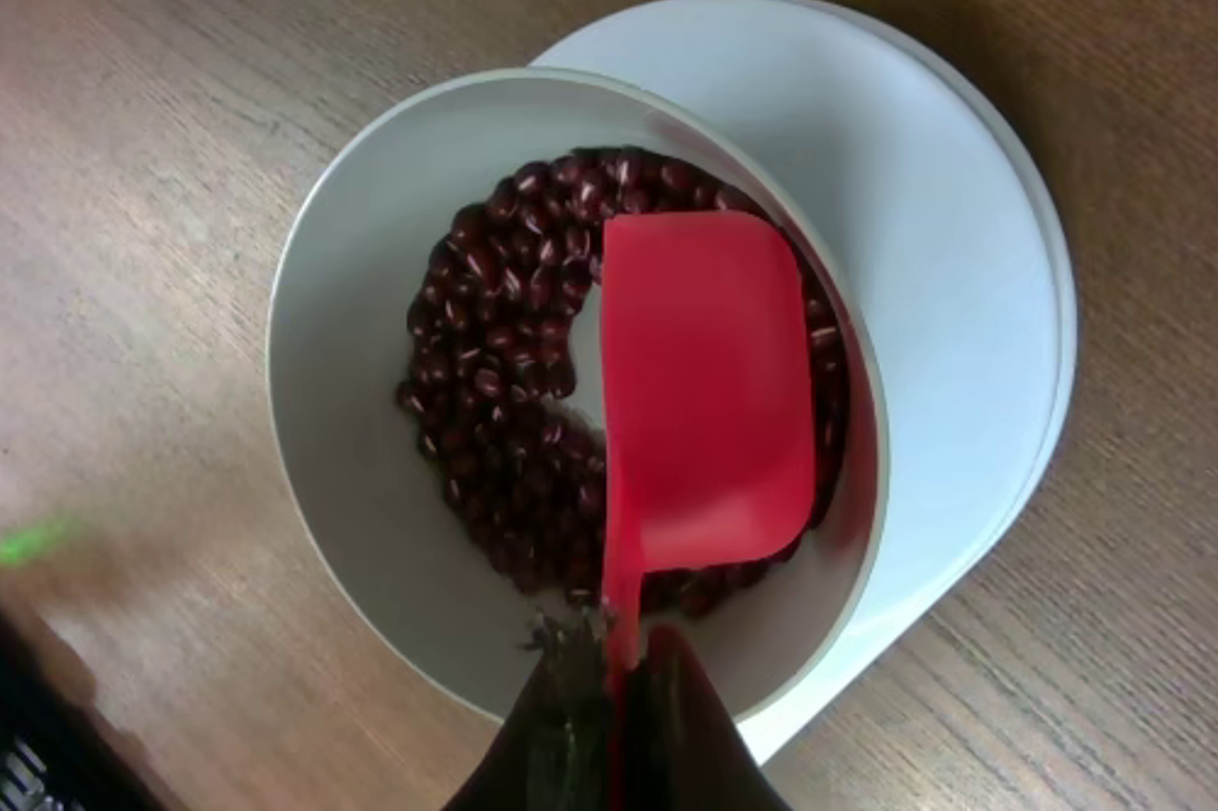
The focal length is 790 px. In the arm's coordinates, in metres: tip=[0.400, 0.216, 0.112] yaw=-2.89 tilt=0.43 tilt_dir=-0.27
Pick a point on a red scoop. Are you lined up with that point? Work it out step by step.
Red scoop: at (707, 412)
Spot straight below the gripper: (807, 412)
Error right in the picture ≈ 0.001 m
Error up in the picture ≈ 0.024 m
Picture right, in the arm's axes = (cos(yaw), sin(yaw)) = (cos(-2.89), sin(-2.89)) = (-0.969, -0.249)
Picture up, in the arm's axes = (-sin(yaw), cos(yaw)) = (0.249, -0.969)
Move = error right * picture right + error up * picture up = 0.001 * (-0.969, -0.249) + 0.024 * (0.249, -0.969) = (0.005, -0.024) m
Goal = tip + move = (0.400, 0.216) + (0.005, -0.024) = (0.405, 0.192) m
Distance to move = sqrt(0.005^2 + (-0.024)^2) = 0.025 m
Lined up (within 0.02 m)? 0.025 >= 0.02, so no
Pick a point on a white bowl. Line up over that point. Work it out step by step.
White bowl: at (490, 120)
Spot straight below the gripper: (807, 412)
Error right in the picture ≈ -0.048 m
Error up in the picture ≈ 0.067 m
Picture right, in the arm's axes = (cos(yaw), sin(yaw)) = (cos(-2.89), sin(-2.89)) = (-0.969, -0.249)
Picture up, in the arm's axes = (-sin(yaw), cos(yaw)) = (0.249, -0.969)
Move = error right * picture right + error up * picture up = -0.048 * (-0.969, -0.249) + 0.067 * (0.249, -0.969) = (0.063, -0.053) m
Goal = tip + move = (0.400, 0.216) + (0.063, -0.053) = (0.463, 0.163) m
Distance to move = sqrt(0.063^2 + (-0.053)^2) = 0.082 m
Already lined up (within 0.02 m)? 0.082 >= 0.02, so no
